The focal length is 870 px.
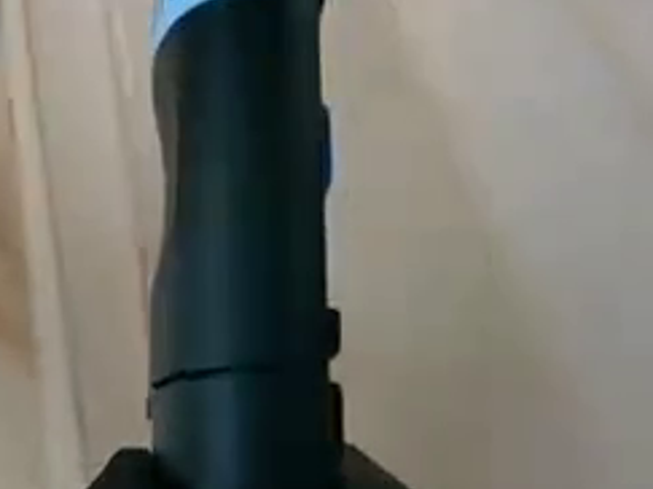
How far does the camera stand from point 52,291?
0.578 ft

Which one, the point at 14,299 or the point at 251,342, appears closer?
the point at 251,342

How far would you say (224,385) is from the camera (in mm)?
87

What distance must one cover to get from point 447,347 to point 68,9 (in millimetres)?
129

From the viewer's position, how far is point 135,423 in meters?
0.16

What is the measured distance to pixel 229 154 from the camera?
96 millimetres

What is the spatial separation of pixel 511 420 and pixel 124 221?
88 mm

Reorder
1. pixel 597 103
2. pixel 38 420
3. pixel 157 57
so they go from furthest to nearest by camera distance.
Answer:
pixel 597 103
pixel 38 420
pixel 157 57

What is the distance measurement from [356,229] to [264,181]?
0.09 m

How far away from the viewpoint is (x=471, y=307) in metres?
0.18

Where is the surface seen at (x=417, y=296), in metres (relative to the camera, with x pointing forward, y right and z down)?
(0.180, 0.017, 0.011)

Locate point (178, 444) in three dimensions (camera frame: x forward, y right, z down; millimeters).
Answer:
(87, -15, 20)

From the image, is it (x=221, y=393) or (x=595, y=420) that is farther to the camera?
(x=595, y=420)

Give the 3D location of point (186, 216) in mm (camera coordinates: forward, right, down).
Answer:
(96, -16, -3)

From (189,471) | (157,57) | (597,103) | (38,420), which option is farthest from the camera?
(597,103)

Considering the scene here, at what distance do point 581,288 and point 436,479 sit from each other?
0.05 meters

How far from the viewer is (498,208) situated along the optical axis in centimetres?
19.3

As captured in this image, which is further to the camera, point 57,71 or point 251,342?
point 57,71

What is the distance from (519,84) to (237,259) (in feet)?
0.45

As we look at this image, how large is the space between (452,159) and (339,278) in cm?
3.9

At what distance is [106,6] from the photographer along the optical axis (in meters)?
0.22

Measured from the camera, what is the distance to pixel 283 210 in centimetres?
9.4

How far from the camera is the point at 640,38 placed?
0.22 m
